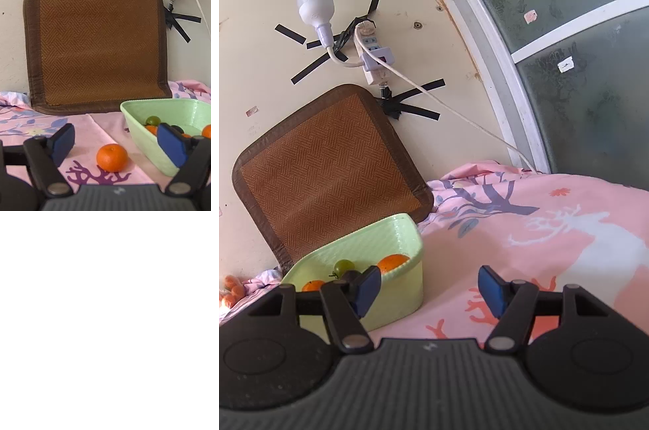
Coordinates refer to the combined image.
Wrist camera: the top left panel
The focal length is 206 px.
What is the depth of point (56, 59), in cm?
46.3
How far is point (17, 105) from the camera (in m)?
0.41
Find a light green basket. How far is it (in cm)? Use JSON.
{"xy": [194, 110], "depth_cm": 36.4}
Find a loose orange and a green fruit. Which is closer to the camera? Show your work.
Loose orange: pixel (112, 158), depth ≈ 21.8 cm
Green fruit: pixel (153, 119), depth ≈ 32.7 cm
Depths: 21.8 < 32.7
Closer: loose orange
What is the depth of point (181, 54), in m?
0.63
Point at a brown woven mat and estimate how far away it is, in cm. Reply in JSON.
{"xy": [98, 44], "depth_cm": 49.4}
